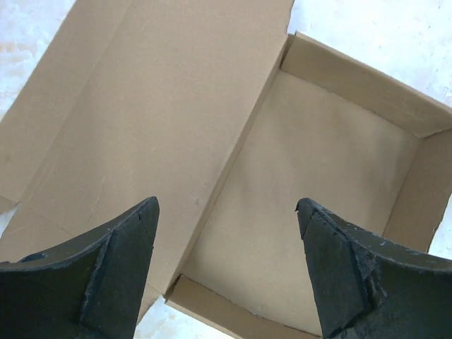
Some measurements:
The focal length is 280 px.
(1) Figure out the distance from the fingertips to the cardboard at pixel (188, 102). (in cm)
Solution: ~13 centimetres
